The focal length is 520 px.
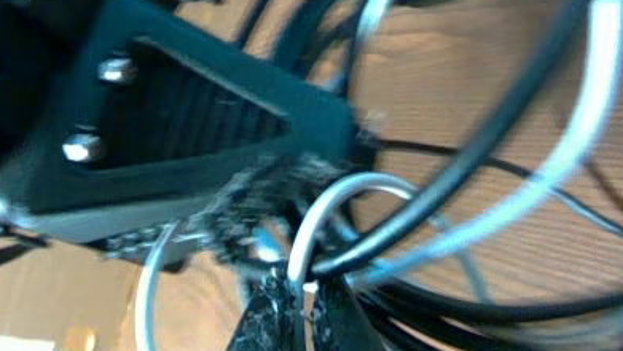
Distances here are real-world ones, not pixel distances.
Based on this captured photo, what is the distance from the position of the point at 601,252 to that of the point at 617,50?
0.093 m

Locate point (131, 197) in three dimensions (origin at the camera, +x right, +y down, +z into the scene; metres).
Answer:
(-0.039, 0.005, 0.110)

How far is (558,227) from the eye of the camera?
0.256m

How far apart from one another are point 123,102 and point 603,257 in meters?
0.213

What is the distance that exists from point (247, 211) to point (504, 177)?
0.215 metres

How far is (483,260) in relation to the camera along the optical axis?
289 millimetres

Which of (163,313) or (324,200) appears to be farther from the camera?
(163,313)

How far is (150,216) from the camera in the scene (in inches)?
4.47

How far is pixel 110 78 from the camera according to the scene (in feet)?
0.397

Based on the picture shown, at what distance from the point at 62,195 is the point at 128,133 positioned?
0.020m

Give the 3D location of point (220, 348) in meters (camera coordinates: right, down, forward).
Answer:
(-0.095, 0.178, 0.545)

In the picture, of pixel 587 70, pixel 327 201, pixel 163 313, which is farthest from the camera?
pixel 163 313

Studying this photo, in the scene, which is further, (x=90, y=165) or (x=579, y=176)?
(x=579, y=176)

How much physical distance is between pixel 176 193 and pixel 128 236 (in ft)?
0.088

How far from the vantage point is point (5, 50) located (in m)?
0.118

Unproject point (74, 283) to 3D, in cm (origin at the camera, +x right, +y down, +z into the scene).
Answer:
(-39.8, 17.9, 85.9)

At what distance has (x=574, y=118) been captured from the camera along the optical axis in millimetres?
251

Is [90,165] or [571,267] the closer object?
[90,165]

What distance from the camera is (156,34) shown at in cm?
12.4

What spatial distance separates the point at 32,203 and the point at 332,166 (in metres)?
0.066

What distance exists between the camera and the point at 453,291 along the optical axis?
0.302 m

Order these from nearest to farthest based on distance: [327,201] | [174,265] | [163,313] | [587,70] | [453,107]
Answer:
[327,201]
[174,265]
[587,70]
[453,107]
[163,313]

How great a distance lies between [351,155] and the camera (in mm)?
107
